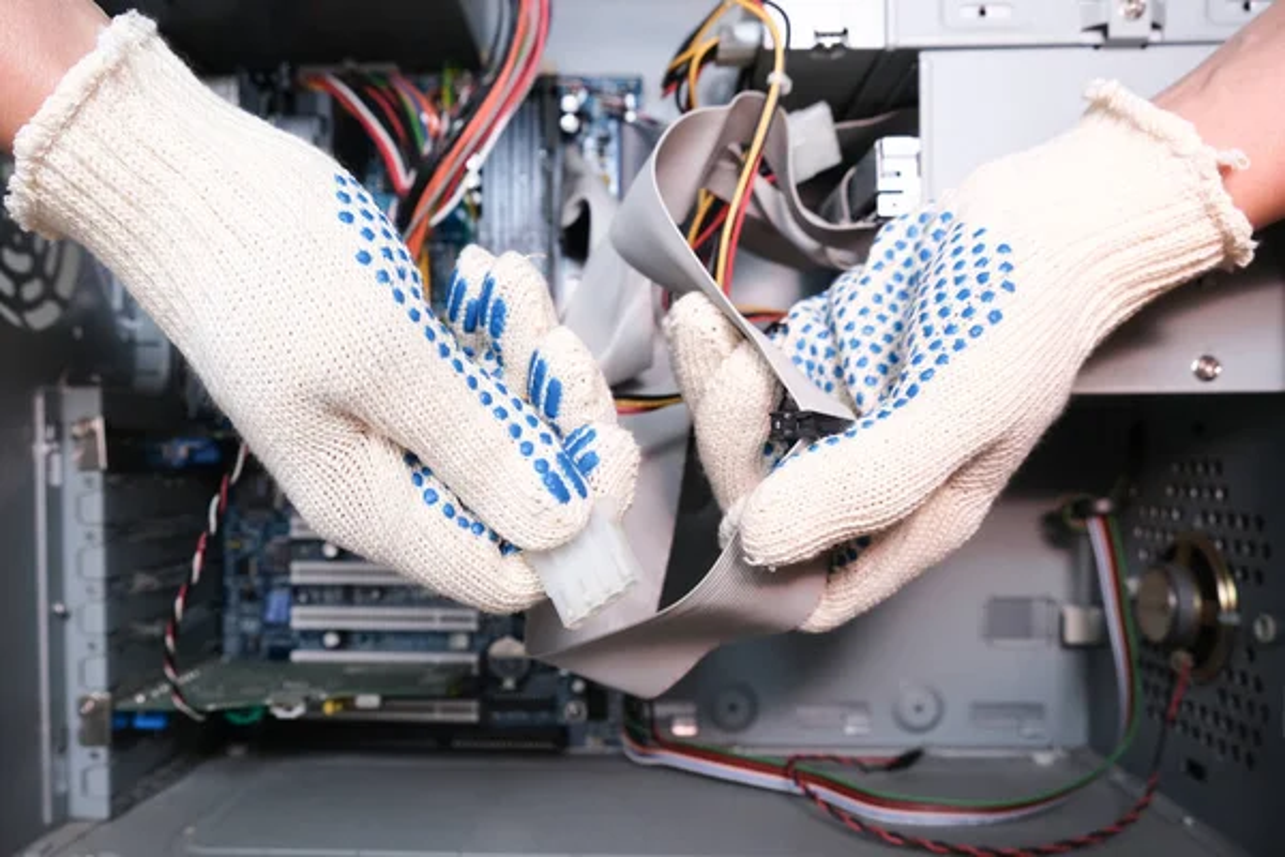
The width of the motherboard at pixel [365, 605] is 23 centimeters.
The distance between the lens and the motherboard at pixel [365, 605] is 50 centimeters.
